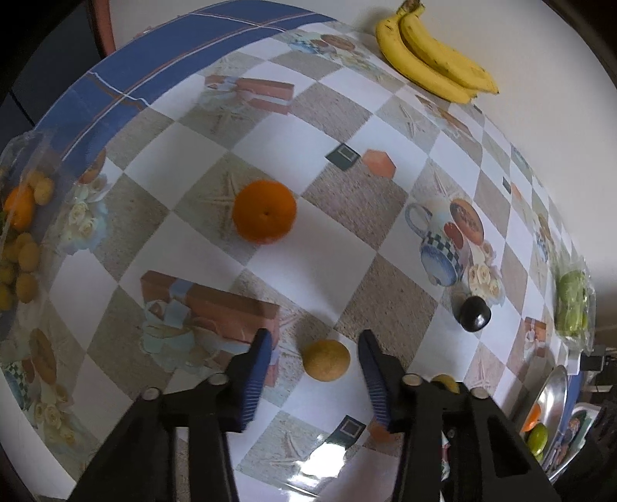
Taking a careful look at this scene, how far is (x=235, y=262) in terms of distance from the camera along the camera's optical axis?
140 mm

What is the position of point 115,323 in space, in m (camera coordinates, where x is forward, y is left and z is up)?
(0.114, 0.131, -0.034)

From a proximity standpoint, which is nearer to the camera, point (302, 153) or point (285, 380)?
point (285, 380)

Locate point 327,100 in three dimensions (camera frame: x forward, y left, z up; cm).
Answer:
(17.8, -1.4, 15.8)

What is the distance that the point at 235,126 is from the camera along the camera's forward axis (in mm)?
156

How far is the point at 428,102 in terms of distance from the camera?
21.8cm

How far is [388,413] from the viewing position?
0.200ft

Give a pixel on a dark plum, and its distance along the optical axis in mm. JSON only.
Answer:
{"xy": [474, 313], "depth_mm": 152}

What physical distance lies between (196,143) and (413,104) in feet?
0.771

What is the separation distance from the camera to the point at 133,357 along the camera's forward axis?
0.371 ft

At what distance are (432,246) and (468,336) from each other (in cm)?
8.6

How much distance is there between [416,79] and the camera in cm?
21.6

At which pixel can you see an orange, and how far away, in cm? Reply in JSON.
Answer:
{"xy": [264, 212], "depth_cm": 12.0}

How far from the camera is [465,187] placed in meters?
0.197

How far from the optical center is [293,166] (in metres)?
0.159

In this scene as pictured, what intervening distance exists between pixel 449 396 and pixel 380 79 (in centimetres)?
30.7

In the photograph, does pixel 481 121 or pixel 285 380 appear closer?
pixel 285 380

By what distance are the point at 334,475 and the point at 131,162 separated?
284mm

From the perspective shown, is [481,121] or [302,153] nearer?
[302,153]
